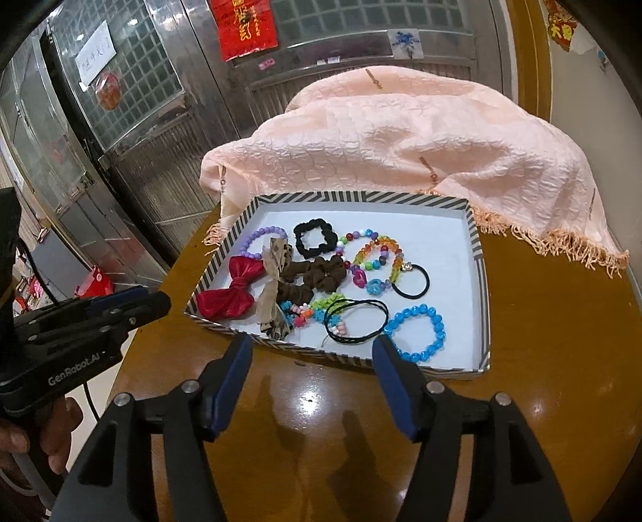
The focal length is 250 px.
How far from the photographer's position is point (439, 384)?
0.241 ft

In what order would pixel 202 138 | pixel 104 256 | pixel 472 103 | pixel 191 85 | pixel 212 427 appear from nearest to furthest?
pixel 212 427, pixel 472 103, pixel 191 85, pixel 202 138, pixel 104 256

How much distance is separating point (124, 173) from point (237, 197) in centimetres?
97.7

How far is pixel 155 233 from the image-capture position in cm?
120.0

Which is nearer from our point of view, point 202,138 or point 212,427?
point 212,427

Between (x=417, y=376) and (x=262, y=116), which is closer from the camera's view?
(x=417, y=376)

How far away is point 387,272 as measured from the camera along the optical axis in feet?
0.912

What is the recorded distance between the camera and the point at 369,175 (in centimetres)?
36.1

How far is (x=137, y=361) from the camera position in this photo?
0.293m

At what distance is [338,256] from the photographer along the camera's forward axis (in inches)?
11.13

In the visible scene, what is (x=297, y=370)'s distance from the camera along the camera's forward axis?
9.24 inches

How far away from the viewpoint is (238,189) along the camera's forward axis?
394mm

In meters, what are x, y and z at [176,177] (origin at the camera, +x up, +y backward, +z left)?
(0.404, -0.858, 0.557)

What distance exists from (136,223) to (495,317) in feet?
4.895

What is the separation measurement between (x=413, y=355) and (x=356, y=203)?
0.741ft

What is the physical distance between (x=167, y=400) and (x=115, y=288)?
8.980ft

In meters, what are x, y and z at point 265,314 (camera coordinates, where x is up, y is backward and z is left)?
(-0.041, -0.247, 0.046)

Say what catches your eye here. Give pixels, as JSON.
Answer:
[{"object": "red paper sign", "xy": [248, 26]}]
